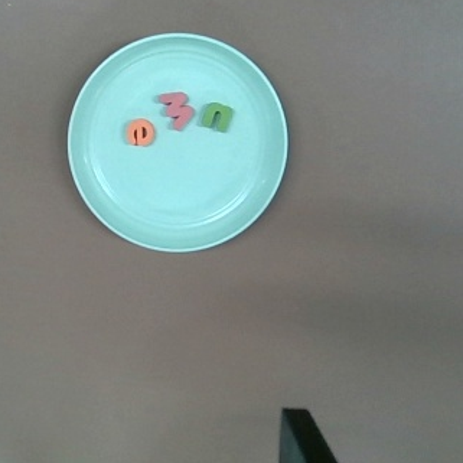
What is the fingertip distance to the blue plate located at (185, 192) in mm? No need to be exact. 383 mm
